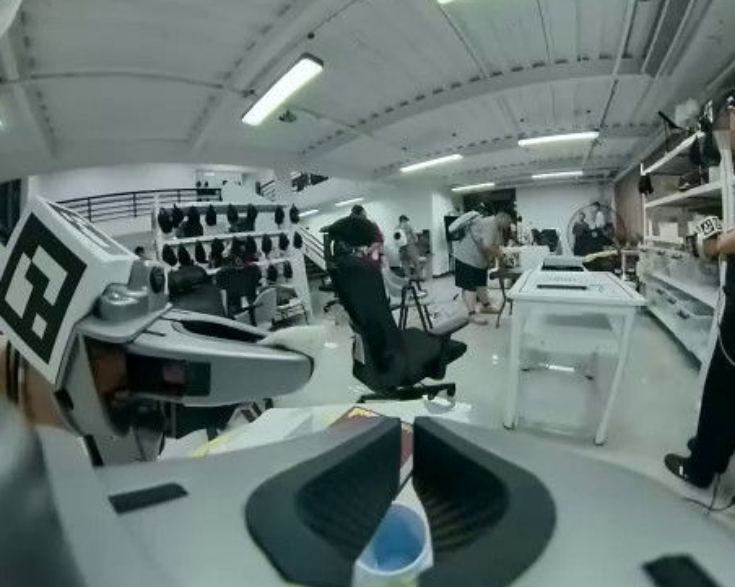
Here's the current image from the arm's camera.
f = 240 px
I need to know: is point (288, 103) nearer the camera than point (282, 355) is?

Nope.

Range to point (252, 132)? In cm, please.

309

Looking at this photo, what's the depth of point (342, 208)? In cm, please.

535

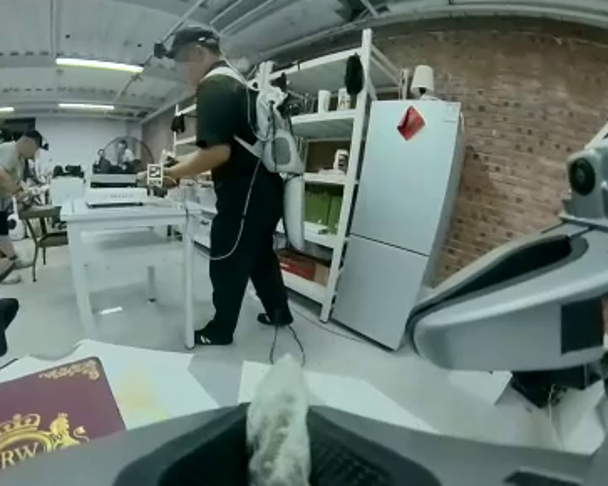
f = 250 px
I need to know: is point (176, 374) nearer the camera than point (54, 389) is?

Nope.

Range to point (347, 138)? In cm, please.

221

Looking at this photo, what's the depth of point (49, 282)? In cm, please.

155

